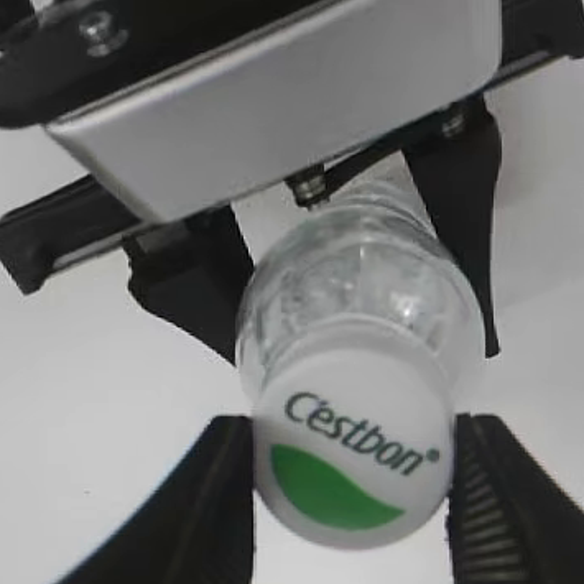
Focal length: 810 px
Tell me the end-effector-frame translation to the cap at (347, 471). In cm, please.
left by 0.1 centimeters, up by 0.3 centimeters, back by 0.2 centimeters

